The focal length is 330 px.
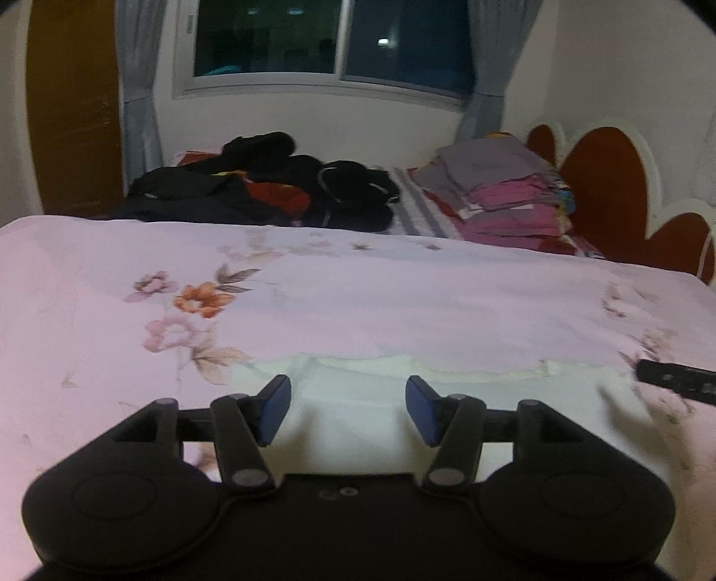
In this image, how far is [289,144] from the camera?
1.266 m

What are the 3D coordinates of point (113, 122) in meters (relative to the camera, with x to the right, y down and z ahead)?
(-1.324, -1.018, 1.309)

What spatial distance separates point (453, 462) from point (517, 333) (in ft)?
0.986

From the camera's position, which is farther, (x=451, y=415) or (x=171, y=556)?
(x=451, y=415)

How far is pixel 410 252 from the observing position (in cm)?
42.5

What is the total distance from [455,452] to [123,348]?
27.8cm

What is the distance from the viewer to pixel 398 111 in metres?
1.565

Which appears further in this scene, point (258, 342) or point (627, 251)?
point (627, 251)

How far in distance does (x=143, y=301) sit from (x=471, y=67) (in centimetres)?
198.1

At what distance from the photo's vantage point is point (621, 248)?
39.46 inches

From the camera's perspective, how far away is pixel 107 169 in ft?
4.771

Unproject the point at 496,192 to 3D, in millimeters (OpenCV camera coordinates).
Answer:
(588, -444, 1189)

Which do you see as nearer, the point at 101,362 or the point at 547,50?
the point at 101,362

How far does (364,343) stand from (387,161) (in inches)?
65.77

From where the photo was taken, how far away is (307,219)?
1.009 m

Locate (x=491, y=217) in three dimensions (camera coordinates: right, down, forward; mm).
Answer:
(548, -331, 1177)

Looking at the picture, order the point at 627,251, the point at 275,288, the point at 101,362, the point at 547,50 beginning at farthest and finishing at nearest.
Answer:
the point at 547,50
the point at 627,251
the point at 275,288
the point at 101,362

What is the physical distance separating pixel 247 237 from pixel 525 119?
6.327ft

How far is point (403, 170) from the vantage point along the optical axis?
1.704 m

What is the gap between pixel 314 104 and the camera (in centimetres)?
151.1

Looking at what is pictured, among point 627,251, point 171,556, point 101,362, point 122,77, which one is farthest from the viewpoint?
point 122,77

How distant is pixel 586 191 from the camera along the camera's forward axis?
1174 mm

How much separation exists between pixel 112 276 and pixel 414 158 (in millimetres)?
1744
